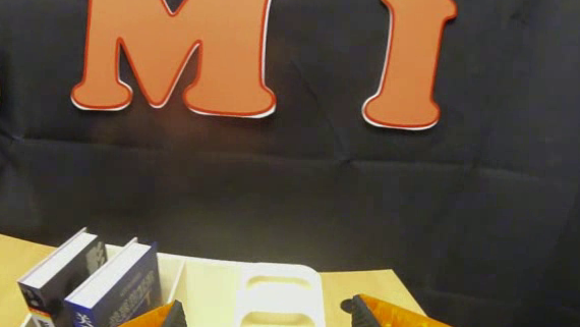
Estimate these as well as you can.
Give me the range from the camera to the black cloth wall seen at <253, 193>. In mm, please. Approx. 556 mm
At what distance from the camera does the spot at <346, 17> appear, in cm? Approx. 45.5 cm
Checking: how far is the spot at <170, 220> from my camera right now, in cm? Approx. 56.6 cm
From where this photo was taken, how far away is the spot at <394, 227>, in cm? Approx. 60.3 cm
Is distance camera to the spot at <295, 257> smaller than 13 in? Nope
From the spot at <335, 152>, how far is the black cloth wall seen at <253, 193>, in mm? Approx. 159 mm
